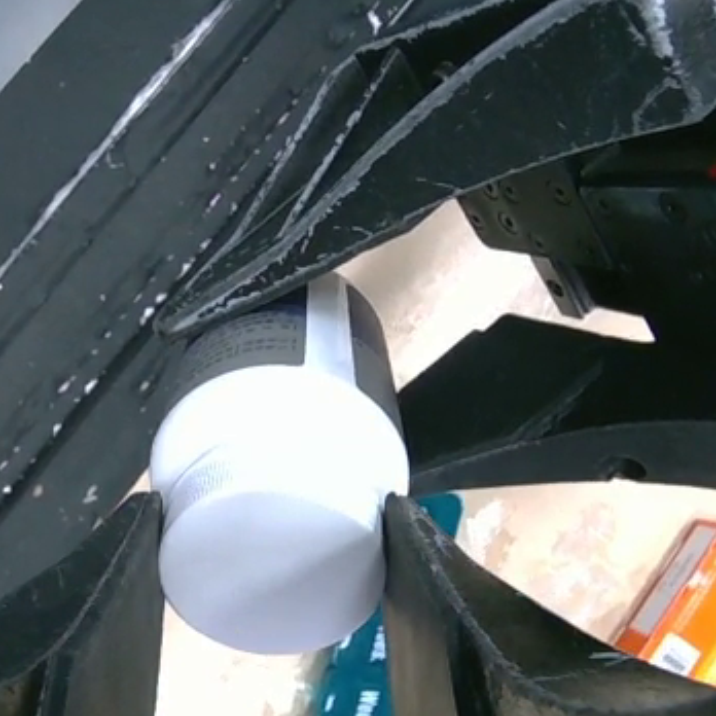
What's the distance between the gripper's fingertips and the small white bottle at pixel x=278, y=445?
1.8 cm
